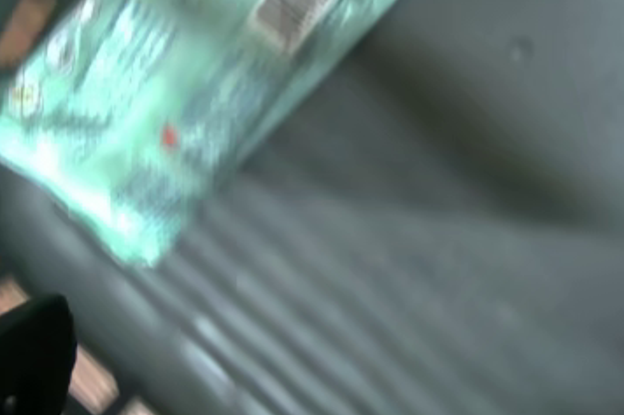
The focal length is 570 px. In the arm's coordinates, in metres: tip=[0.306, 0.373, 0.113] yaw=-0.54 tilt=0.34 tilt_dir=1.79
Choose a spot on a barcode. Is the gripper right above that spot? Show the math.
Barcode: at (297, 6)
Spot straight below the gripper: (415, 175)
Gap right in the picture ≈ -0.031 m
Gap up in the picture ≈ 0.051 m
Picture right, in the arm's axes = (cos(yaw), sin(yaw)) = (cos(-0.54), sin(-0.54)) = (0.858, -0.514)
Picture up, in the arm's axes = (-sin(yaw), cos(yaw)) = (0.514, 0.858)
Move = gap right · picture right + gap up · picture up = -0.031 · (0.858, -0.514) + 0.051 · (0.514, 0.858) = (0.000, 0.060) m
Goal = tip + move = (0.306, 0.373) + (0.000, 0.060) = (0.306, 0.433) m
Length of the move = √(0.000² + 0.060²) = 0.060 m
Lined up (within 0.02 m)? 0.060 ≥ 0.02, so no
